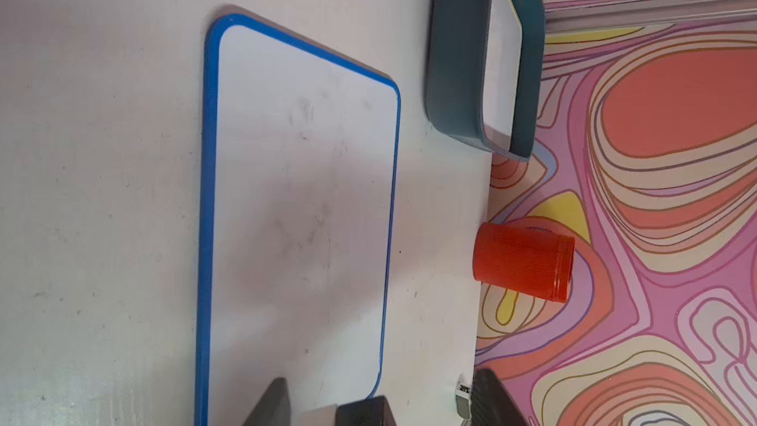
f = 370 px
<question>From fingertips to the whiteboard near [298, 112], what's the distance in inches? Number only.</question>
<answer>7.8</answer>
